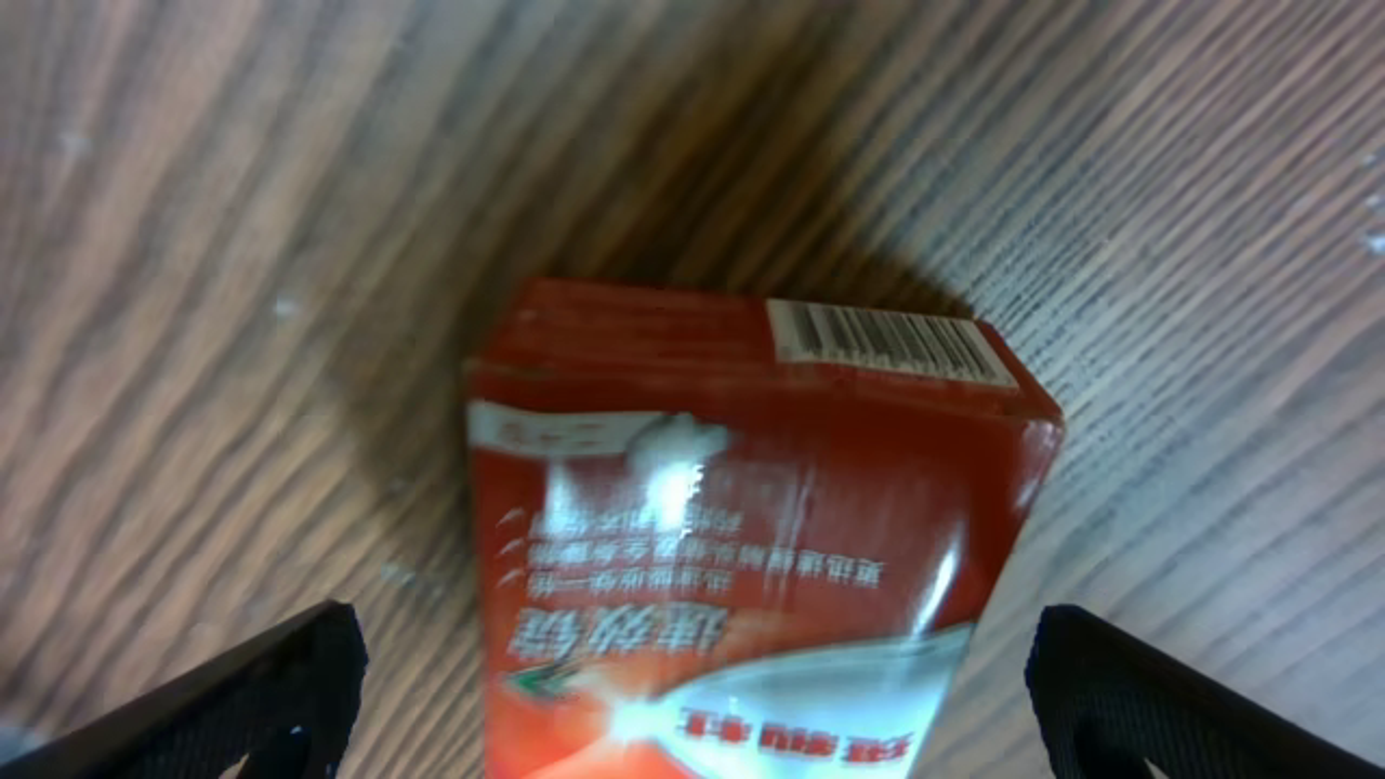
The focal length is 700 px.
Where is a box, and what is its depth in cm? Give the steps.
Pixel: (762, 461)
Endpoints: (477, 529), (1018, 529)
Size in the image = 1018 - 477 = 541 px
Actual size ≈ 6.7 cm
Distance = focal length · actual size / size in the image = 700 · 6.7 / 541 = 8.7 cm
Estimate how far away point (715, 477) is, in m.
0.08
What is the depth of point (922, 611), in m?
0.09
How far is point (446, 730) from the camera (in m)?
0.15
